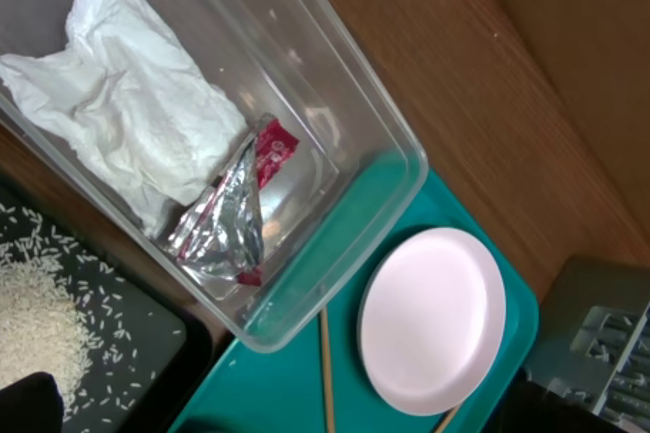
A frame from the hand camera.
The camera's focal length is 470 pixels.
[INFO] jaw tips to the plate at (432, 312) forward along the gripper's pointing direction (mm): 319
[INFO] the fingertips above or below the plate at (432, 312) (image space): below
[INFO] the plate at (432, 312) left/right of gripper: right
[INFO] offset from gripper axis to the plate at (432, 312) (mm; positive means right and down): [152, 207]
